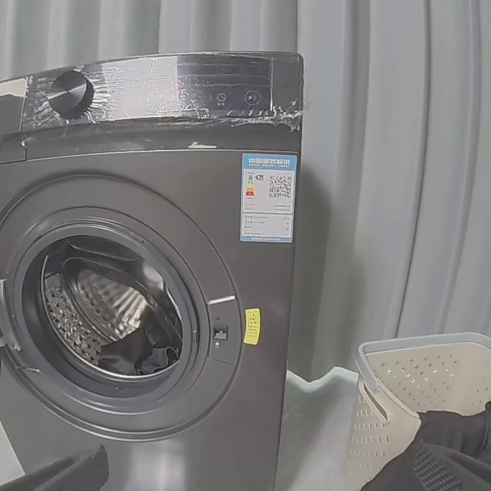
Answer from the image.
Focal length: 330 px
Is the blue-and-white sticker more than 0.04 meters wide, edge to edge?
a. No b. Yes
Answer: b
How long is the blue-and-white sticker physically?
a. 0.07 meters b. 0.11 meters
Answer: b
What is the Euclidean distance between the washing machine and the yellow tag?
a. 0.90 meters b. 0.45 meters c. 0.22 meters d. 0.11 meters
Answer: c
